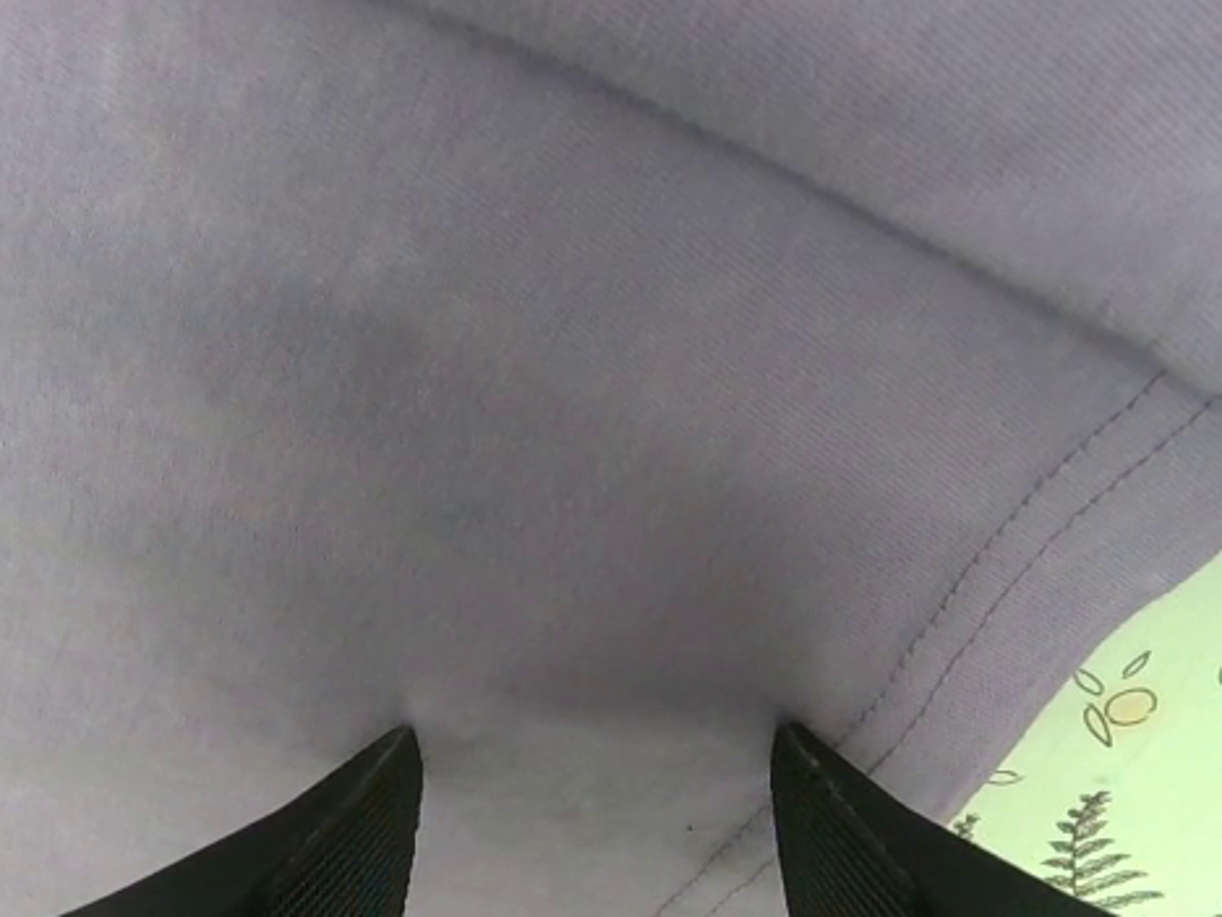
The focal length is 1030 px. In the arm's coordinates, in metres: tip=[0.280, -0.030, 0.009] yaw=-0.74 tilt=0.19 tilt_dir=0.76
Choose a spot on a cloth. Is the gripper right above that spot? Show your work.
Cloth: at (583, 380)
Going straight down, the gripper lands at: (594, 714)
Offset right in the picture ≈ 0.000 m
Offset up in the picture ≈ 0.054 m
Picture right, in the arm's axes = (cos(yaw), sin(yaw)) = (cos(-0.74), sin(-0.74)) = (0.738, -0.674)
Picture up, in the arm's axes = (-sin(yaw), cos(yaw)) = (0.674, 0.738)
Move = offset right × picture right + offset up × picture up = 0.000 × (0.738, -0.674) + 0.054 × (0.674, 0.738) = (0.036, 0.040) m
Target = tip + move = (0.280, -0.030) + (0.036, 0.040) = (0.316, 0.010) m
Distance to move = √(0.036² + 0.040²) = 0.054 m
Lined up (within 0.02 m)? 0.054 ≥ 0.02, so no
